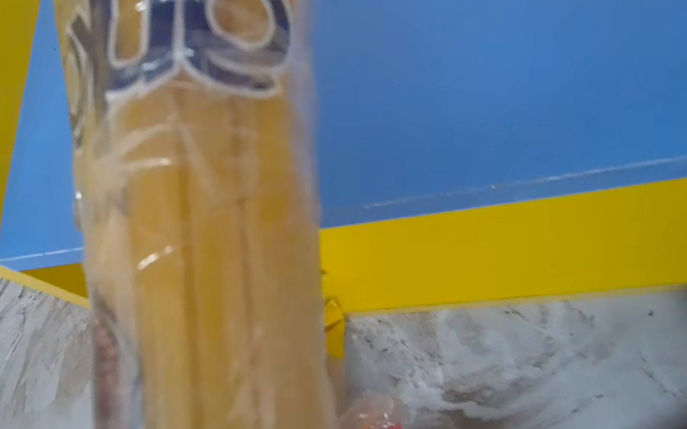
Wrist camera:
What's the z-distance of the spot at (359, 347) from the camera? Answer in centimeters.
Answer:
From the viewpoint of this photo, the spot at (359, 347) is 28.2 cm away.
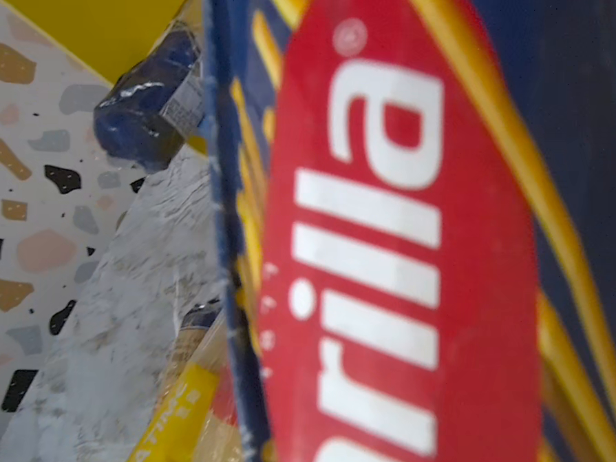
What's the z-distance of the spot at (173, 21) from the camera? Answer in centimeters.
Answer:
From the viewpoint of this photo, the spot at (173, 21) is 36.9 cm away.
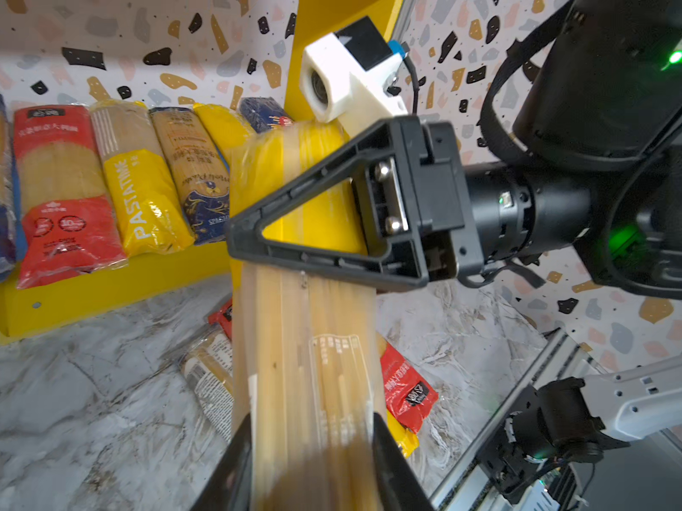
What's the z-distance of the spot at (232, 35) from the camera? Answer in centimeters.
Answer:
From the viewpoint of this photo, the spot at (232, 35) is 55.4 cm away.
